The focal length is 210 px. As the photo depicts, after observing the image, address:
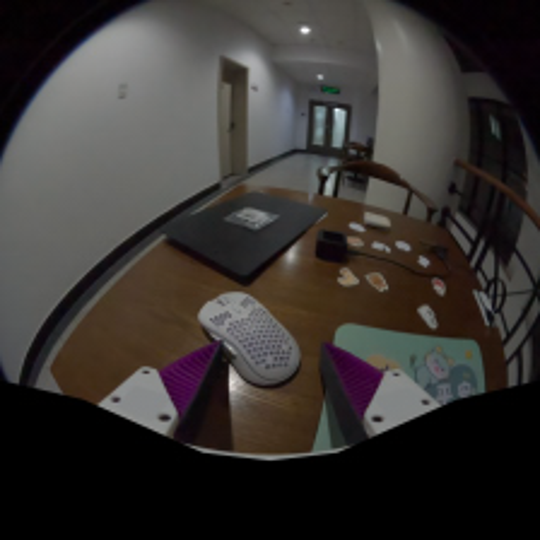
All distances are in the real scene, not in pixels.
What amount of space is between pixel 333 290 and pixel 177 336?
21.4cm

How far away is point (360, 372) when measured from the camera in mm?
105

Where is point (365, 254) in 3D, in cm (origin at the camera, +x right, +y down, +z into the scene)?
(17.2, -2.7, 35.5)

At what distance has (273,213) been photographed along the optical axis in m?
0.463

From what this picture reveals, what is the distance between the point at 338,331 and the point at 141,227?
81.83 inches

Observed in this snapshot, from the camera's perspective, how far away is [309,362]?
20.1 cm

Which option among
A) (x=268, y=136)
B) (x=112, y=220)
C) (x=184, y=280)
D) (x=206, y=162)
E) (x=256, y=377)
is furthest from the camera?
(x=268, y=136)

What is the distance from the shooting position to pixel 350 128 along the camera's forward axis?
5143mm

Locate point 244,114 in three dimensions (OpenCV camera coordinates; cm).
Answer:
(-43.8, -263.6, 285.9)

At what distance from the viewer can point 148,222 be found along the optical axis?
1.829m

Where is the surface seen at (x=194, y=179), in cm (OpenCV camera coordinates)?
(-94.0, -110.4, 231.6)

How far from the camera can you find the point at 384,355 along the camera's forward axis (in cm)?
20.1

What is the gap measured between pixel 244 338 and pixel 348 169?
125.3cm

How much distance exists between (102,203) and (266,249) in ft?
5.535

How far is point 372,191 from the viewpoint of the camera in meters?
1.631

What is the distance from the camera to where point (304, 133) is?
5.695m

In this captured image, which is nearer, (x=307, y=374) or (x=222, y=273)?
(x=307, y=374)

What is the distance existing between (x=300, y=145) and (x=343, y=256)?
6985 millimetres

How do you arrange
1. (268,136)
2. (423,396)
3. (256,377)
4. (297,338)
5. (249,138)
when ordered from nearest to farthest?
(423,396) → (256,377) → (297,338) → (249,138) → (268,136)

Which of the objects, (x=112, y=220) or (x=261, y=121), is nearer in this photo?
(x=112, y=220)

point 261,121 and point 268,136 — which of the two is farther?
point 268,136

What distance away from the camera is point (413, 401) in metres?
0.065

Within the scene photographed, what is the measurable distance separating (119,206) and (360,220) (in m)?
1.839
